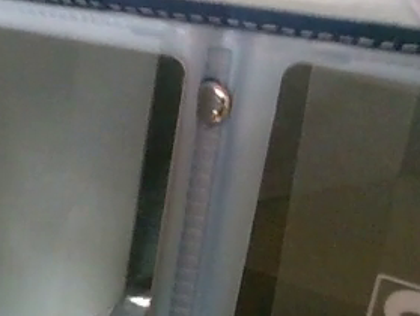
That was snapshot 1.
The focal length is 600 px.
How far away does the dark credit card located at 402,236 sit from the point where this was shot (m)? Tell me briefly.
About 0.091 m from the camera.
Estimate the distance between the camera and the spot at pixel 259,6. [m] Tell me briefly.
Estimated at 0.096 m.
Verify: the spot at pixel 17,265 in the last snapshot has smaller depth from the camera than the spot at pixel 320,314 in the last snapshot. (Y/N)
N
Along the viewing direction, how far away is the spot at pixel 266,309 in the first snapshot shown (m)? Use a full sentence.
The camera is 0.101 m from the spot at pixel 266,309 in the first snapshot shown.
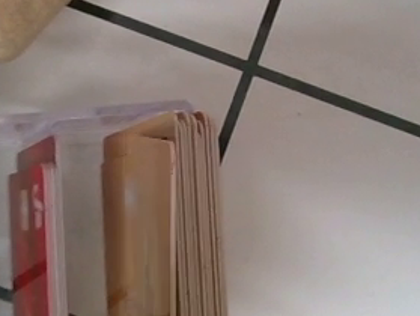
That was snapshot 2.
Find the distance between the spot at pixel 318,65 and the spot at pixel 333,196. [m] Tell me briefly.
My estimate is 0.045 m.
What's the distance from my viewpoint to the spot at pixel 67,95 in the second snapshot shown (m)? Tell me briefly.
The depth is 0.199 m.
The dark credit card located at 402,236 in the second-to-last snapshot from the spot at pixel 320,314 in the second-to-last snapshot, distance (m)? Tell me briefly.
That's roughly 0.018 m.
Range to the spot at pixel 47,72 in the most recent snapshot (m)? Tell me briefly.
Close to 0.198 m.
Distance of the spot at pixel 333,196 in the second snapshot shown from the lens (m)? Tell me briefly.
About 0.204 m.
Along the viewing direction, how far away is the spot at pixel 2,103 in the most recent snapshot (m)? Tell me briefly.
0.196 m or so.
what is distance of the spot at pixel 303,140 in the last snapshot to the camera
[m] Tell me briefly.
Roughly 0.205 m from the viewpoint.
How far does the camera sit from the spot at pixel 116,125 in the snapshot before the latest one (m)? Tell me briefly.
Estimated at 0.106 m.
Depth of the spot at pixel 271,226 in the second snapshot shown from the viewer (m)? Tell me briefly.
The depth is 0.202 m.
